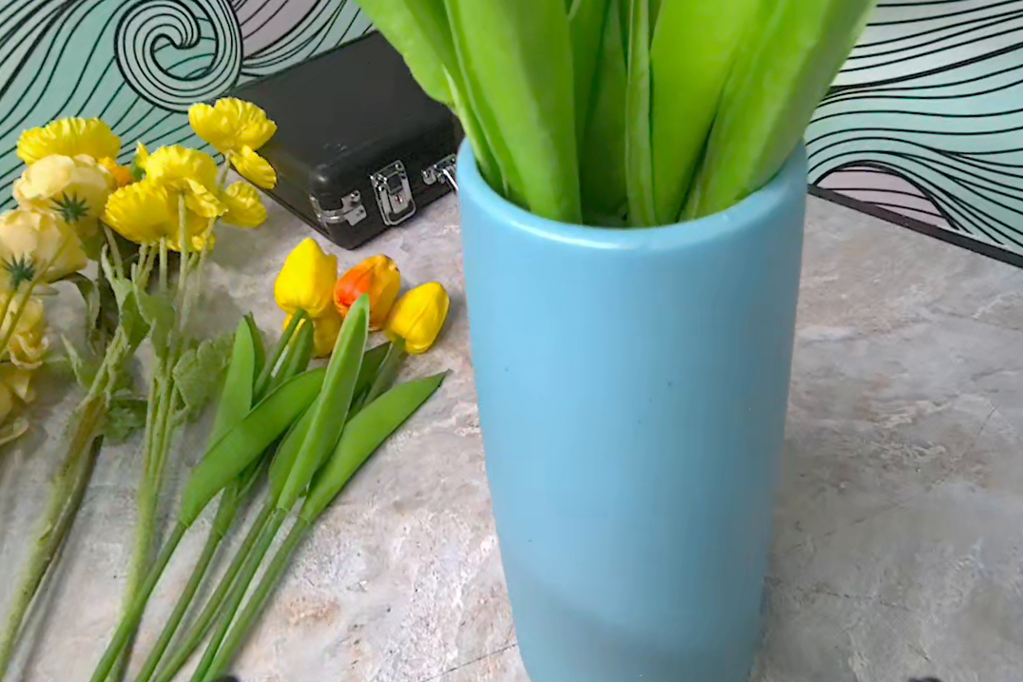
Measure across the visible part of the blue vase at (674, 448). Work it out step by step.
Real span ≈ 8.0 cm
Edges: (484, 446), (782, 450)
Apparent span = √((782 - 484)² + (450 - 446)²) = 298 px
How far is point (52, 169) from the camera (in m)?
0.411
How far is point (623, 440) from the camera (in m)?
0.146
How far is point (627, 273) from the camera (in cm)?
12.0
